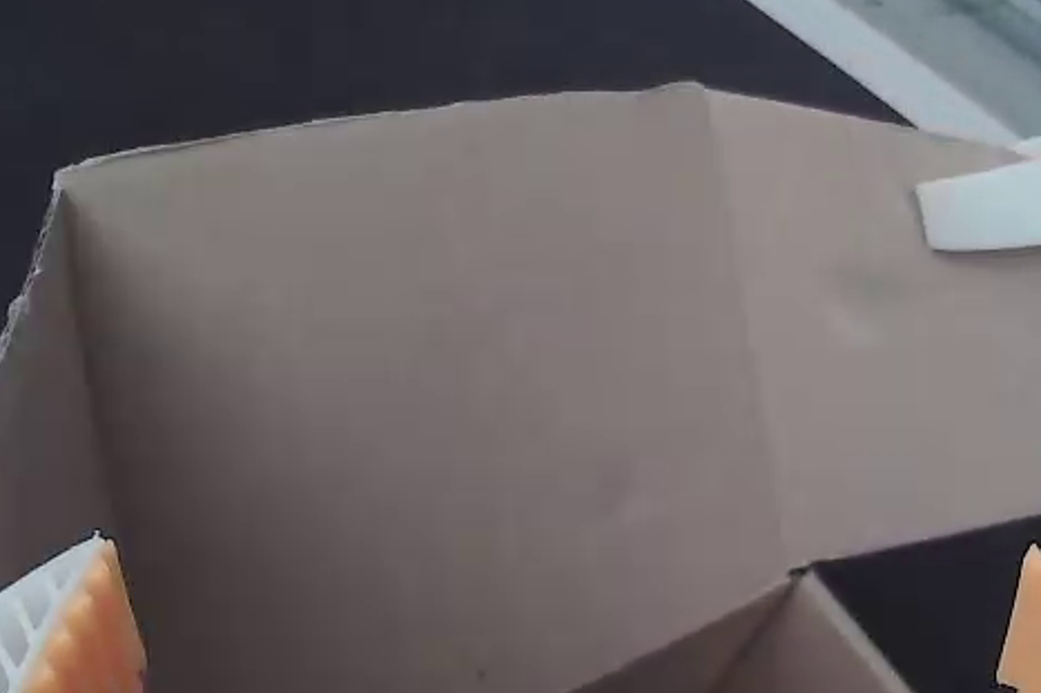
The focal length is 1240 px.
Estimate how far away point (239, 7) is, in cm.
61.4
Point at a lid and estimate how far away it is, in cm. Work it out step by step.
Pixel: (484, 442)
Edge pixels: (399, 112), (627, 664)
Size in the image = sqrt((627 - 399)^2 + (664 - 112)^2) = 597 px
Real size ≈ 12.9 cm
Depth = focal length * real size / size in the image = 1240 * 12.9 / 597 = 26.8 cm
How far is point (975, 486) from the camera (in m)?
0.289
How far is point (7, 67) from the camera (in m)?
0.517
